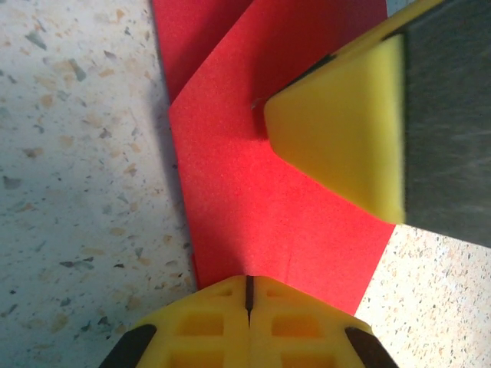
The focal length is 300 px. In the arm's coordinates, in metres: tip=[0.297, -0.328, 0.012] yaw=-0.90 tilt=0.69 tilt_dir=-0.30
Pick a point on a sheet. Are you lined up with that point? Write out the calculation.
Sheet: pixel (253, 199)
Going straight down, the gripper lands at: (243, 289)
Gap right in the image ~ 0.002 m
Gap up in the image ~ 0.029 m
Image right, in the arm's axes = (cos(yaw), sin(yaw)) = (cos(-0.90), sin(-0.90)) = (0.622, -0.783)
Image up, in the arm's axes = (-sin(yaw), cos(yaw)) = (0.783, 0.622)
Move = gap right * image right + gap up * image up = 0.002 * (0.622, -0.783) + 0.029 * (0.783, 0.622) = (0.024, 0.016) m
New position = tip + move = (0.297, -0.328) + (0.024, 0.016) = (0.321, -0.312) m
Distance to move = sqrt(0.024**2 + 0.016**2) = 0.029 m
Lined up (within 0.02 m)? 0.029 >= 0.02, so no
